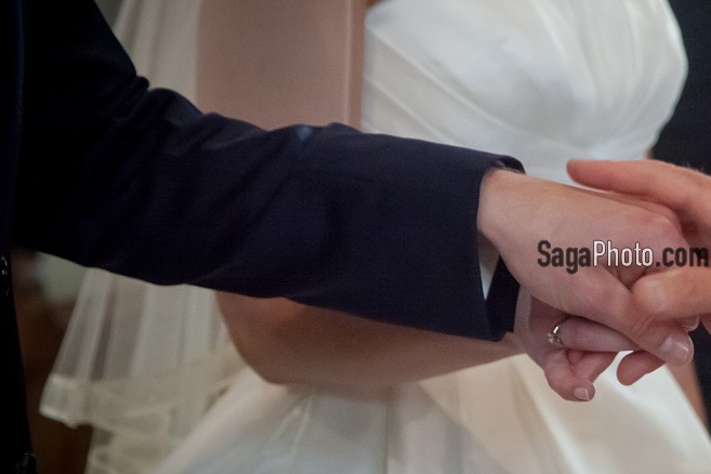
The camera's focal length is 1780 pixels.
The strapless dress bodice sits 1.28 metres from the camera.
